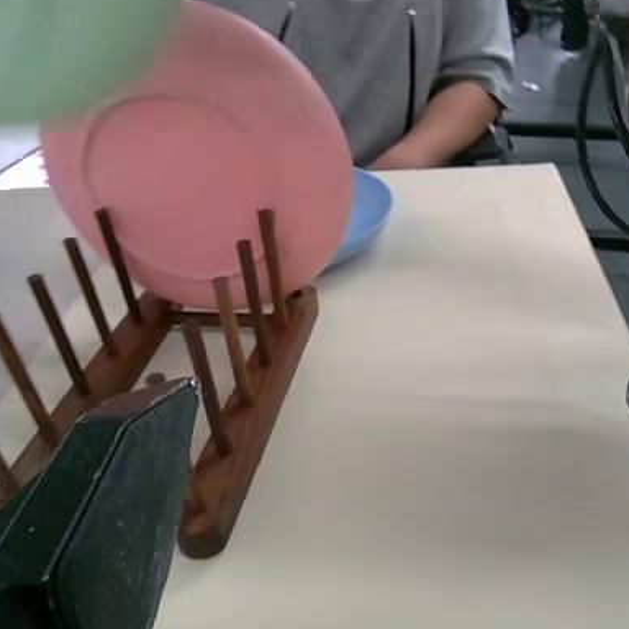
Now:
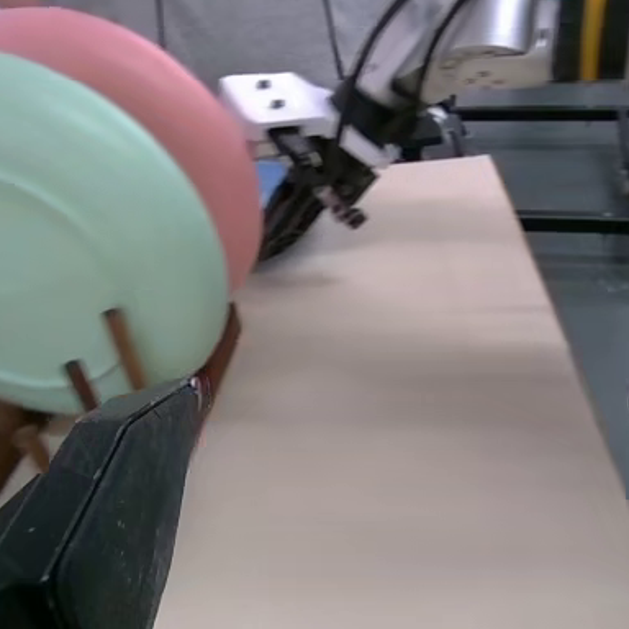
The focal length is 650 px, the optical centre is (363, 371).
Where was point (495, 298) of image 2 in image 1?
[563, 295]
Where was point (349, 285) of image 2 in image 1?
[421, 275]
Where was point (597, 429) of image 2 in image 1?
out of view
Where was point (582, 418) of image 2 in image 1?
out of view
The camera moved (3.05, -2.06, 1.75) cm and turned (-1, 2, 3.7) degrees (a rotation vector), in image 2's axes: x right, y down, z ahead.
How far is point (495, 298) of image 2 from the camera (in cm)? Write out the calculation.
Match in image 1: (563, 295)
Lens distortion: small
Corrected for the turn = (563, 295) rotated by (1, -2, -3.7) degrees = (533, 272)
Parallax in x = 533 - 495 = 38 px
Pixels from centre = 533 - 363 = 170 px
Depth = (focal length × move right - pixels from centre × move ahead) / parallax = (650 × 3.05 - 170 × 1.75) / 38 = (1982.5 - 297.5) / 38 = 1685 / 38 = 44.3 cm
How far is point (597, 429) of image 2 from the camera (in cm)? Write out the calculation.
Match in image 1: out of view, so can't triangulate
Estimated depth ≈ 33.4 cm
